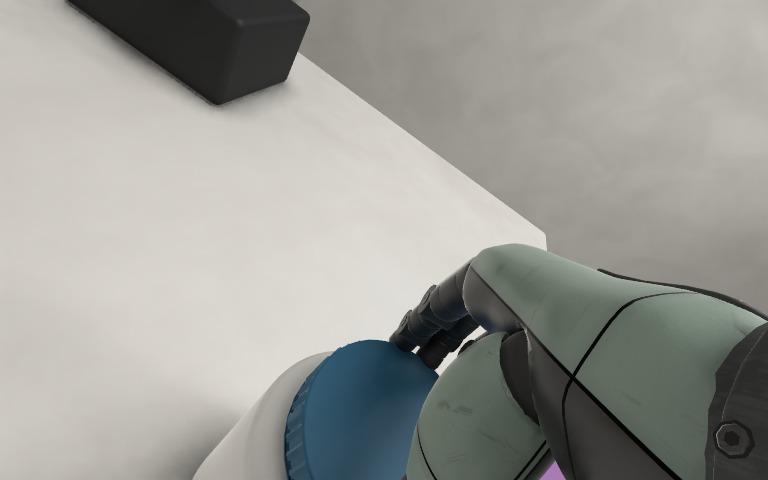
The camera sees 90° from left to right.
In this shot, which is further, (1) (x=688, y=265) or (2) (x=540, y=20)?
(1) (x=688, y=265)

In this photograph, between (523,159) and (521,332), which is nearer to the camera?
(521,332)

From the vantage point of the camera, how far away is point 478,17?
2.091 metres

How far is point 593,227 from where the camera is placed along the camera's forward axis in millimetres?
2509

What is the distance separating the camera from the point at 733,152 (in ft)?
6.787

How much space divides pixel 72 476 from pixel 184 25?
54.1cm

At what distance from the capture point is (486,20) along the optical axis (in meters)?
2.087

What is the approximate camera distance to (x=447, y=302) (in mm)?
159

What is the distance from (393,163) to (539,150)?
1.880 m

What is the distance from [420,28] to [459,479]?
8.130 feet

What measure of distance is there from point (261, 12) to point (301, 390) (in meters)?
0.581

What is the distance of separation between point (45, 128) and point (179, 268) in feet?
0.720

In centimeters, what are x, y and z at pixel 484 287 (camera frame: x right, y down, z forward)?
(3.0, 1.4, 11.4)

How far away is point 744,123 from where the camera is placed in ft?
6.526

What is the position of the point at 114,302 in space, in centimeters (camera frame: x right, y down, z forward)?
(-23.6, 5.5, 33.5)

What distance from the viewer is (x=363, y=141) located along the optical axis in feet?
2.538

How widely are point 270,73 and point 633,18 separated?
2.060 metres

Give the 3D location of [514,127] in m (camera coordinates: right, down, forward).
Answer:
(0.797, -0.687, 2.331)

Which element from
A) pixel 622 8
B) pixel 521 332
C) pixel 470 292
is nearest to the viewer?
pixel 521 332

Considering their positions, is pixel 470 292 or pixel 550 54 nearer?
pixel 470 292

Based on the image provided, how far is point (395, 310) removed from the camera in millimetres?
507

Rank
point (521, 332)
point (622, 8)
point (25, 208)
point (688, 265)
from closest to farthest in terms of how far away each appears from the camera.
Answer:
point (521, 332) < point (25, 208) < point (622, 8) < point (688, 265)

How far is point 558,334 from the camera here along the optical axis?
0.237 ft
